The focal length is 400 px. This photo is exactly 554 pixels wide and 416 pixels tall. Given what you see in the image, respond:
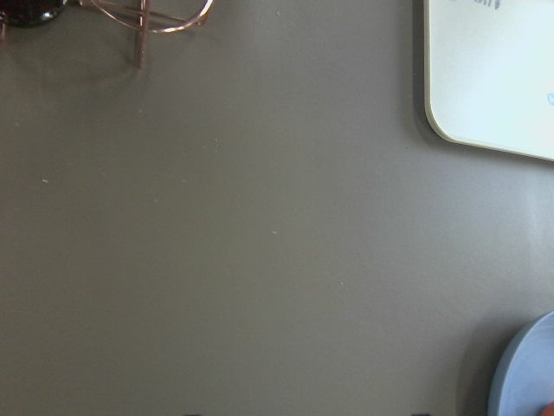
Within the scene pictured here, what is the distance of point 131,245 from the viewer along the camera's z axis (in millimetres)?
281

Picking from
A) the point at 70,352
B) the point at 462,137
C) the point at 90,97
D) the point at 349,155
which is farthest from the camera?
the point at 462,137

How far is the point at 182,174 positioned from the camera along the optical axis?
0.990 ft

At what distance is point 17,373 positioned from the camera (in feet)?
0.82

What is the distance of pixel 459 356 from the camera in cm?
37.4

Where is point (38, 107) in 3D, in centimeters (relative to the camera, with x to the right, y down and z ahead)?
(-16.1, -6.9, 27.0)

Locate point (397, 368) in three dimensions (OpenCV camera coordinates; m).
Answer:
(0.105, 0.138, 0.350)

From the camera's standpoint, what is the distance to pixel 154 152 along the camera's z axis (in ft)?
0.97

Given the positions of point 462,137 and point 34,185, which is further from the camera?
point 462,137

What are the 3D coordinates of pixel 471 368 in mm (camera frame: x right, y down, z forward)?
(182, 149, 377)

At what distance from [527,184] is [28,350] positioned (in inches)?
18.83

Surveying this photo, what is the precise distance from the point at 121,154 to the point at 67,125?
0.130ft

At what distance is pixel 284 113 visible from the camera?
336 millimetres

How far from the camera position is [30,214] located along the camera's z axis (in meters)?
0.26

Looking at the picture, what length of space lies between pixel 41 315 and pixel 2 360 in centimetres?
3.3

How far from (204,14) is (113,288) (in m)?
0.22

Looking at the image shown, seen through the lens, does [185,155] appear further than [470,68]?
No

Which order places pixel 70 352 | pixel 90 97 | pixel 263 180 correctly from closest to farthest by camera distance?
pixel 70 352, pixel 90 97, pixel 263 180

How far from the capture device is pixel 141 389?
275mm

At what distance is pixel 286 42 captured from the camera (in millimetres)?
342

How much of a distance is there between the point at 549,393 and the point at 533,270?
0.12 metres

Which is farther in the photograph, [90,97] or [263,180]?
[263,180]

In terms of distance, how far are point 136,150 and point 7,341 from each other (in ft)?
0.48
